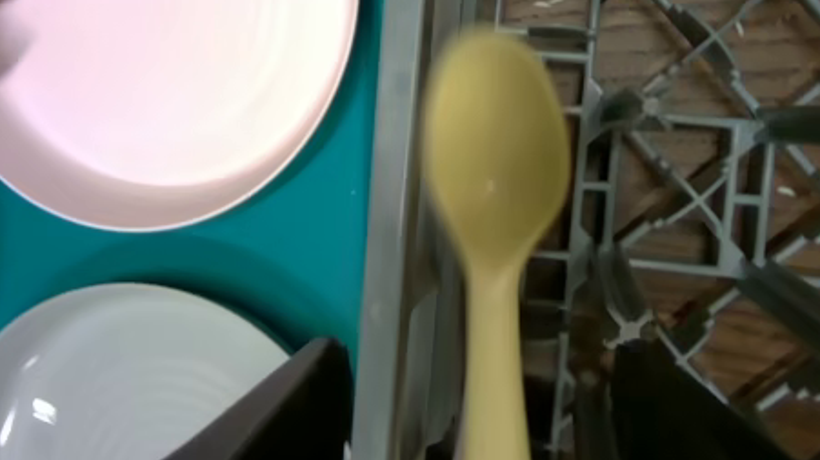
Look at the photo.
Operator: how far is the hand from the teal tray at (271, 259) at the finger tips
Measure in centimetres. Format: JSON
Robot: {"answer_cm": 17.1}
